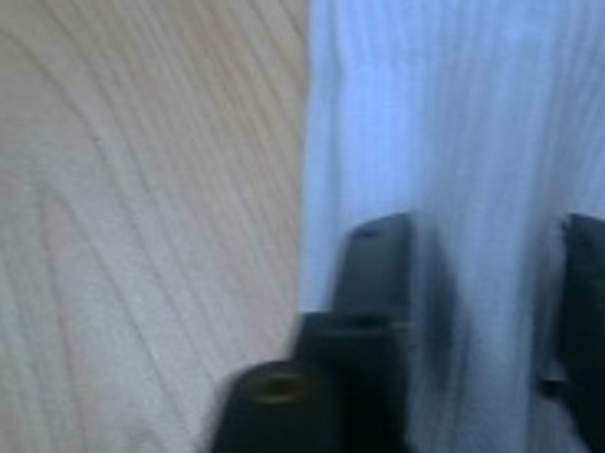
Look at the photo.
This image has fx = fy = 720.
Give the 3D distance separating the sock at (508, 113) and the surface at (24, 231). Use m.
0.094m
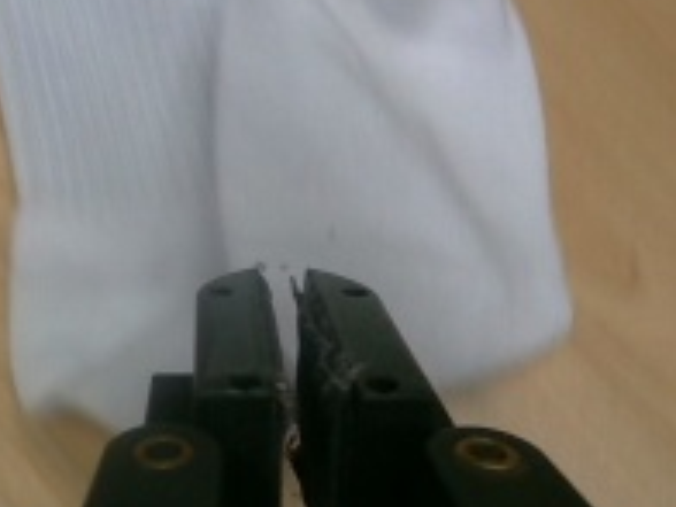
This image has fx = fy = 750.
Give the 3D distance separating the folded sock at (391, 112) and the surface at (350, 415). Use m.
0.098m
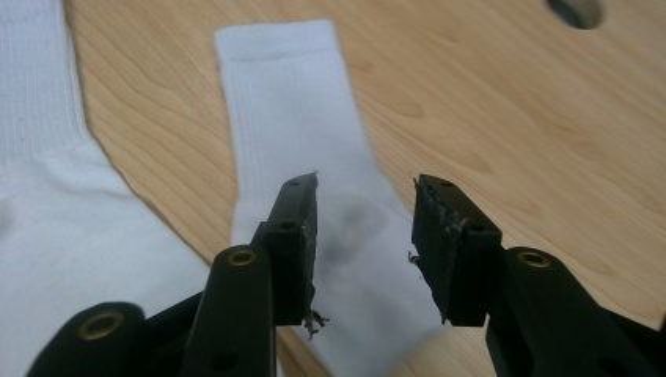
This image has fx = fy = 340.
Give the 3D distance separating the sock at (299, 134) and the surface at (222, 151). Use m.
0.041m
